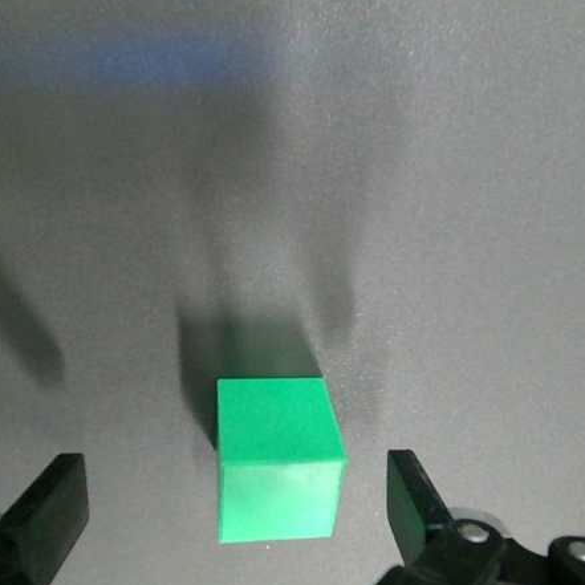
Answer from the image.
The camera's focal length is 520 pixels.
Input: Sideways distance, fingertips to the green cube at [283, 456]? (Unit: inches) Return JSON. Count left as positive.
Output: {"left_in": -0.5}
